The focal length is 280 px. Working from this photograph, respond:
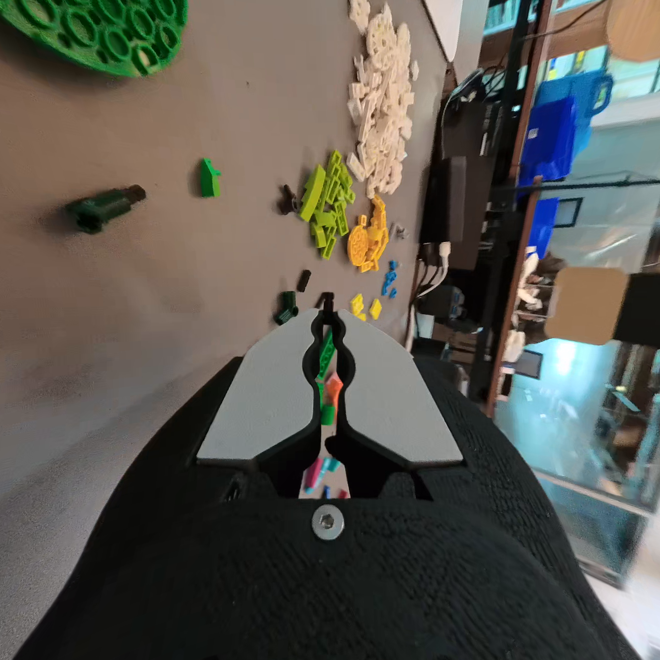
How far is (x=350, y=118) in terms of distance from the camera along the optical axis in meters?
0.199

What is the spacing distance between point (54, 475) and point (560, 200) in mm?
2692

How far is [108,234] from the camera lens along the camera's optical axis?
0.311ft

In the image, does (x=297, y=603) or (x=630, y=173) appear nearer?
(x=297, y=603)

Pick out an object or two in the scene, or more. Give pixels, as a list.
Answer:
- thin black peg (327,306)

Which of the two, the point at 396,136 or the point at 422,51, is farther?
the point at 422,51

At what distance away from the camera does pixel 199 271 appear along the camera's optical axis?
0.409 ft

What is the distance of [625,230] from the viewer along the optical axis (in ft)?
9.026

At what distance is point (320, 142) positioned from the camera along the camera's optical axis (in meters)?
0.176

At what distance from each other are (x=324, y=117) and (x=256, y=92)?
0.191 feet

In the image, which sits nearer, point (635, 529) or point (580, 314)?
point (580, 314)

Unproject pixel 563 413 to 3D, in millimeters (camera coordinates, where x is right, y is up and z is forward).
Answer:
(2653, -946, 3141)

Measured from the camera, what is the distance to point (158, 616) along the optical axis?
4.0cm

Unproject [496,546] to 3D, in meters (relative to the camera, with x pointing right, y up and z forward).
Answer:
(0.028, -0.037, 0.047)

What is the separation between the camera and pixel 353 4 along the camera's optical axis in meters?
0.173

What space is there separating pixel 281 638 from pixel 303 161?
19.3cm

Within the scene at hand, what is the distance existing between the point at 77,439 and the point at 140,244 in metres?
0.073

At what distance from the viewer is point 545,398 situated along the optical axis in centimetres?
321.7
